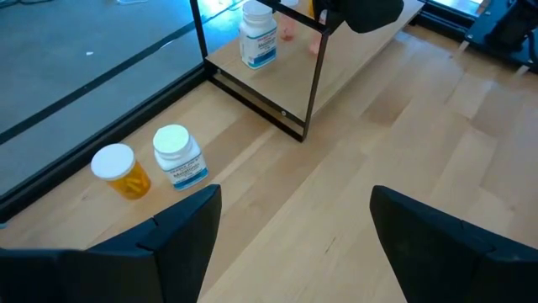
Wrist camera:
Input: How far should the jaws open to grab the white bottle at (x=178, y=156)? No need to be exact.
Output: 50 mm
Input: Distance between the white bottle at (x=178, y=156) and the orange bottle at (x=122, y=171) please
No need to be exact.
Output: 62 mm
